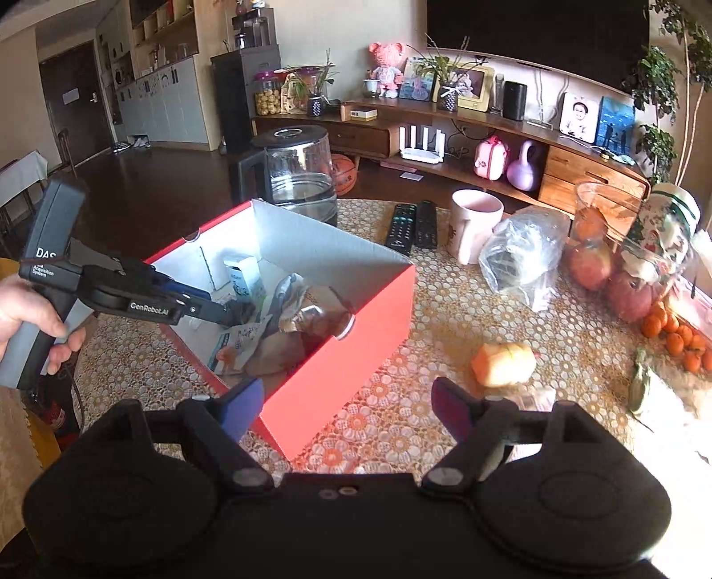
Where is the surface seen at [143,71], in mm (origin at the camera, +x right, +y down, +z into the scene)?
(-2518, -2835, 2696)

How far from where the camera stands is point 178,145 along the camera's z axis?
293.9cm

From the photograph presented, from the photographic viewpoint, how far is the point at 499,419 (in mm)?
80

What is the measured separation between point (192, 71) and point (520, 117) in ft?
8.63

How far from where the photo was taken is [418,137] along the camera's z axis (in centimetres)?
171.9

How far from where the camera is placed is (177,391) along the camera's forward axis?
1.154ft

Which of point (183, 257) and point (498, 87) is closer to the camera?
point (183, 257)

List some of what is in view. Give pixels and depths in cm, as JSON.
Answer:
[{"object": "black speaker", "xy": [515, 100], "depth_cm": 130.6}]

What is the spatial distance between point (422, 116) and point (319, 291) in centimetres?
169.8

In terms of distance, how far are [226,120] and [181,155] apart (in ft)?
2.86

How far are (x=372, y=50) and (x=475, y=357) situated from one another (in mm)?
2034

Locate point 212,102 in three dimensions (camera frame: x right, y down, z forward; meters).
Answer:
(-1.225, -1.807, 2.384)

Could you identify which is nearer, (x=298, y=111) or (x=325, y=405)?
(x=325, y=405)

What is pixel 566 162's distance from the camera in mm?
1155

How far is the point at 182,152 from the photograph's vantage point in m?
2.87

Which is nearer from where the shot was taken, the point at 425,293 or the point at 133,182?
the point at 425,293

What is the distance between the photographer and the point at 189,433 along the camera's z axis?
0.07 m

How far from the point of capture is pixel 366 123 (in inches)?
66.74
